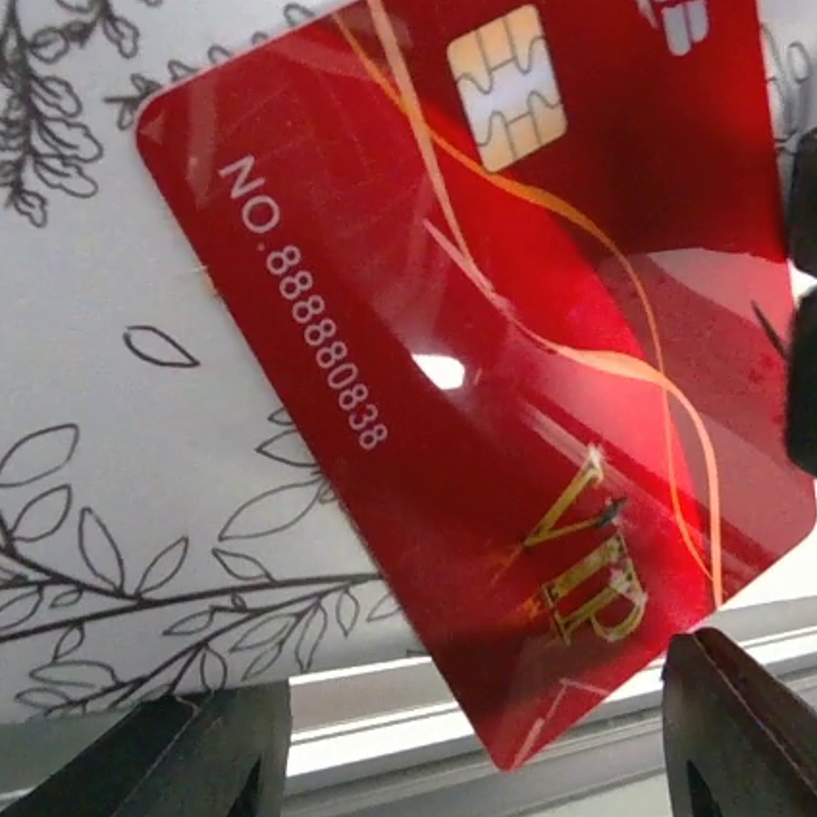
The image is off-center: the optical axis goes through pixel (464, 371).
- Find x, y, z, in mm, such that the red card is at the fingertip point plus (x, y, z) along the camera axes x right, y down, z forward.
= (-1, -36, -20)
